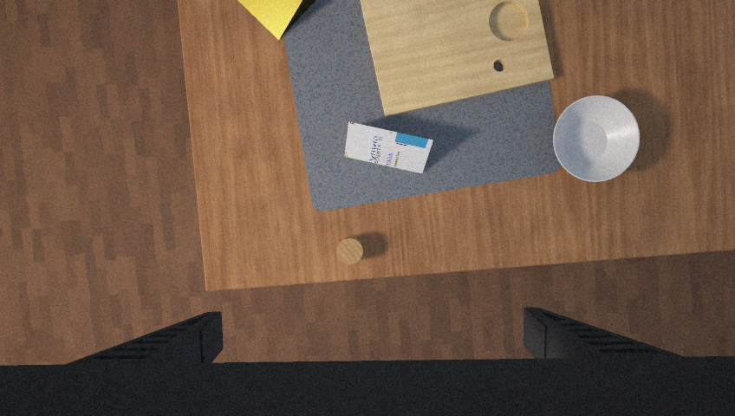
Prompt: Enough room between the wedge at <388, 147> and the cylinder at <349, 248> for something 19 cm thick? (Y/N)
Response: N.

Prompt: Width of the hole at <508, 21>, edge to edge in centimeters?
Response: Around 5 cm.

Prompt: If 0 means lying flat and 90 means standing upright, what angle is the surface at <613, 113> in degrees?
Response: Around 48 deg.

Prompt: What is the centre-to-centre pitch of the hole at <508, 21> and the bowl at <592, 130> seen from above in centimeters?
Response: Around 16 cm.

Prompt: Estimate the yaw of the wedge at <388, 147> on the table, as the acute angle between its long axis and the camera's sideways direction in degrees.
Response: Around 12 deg.

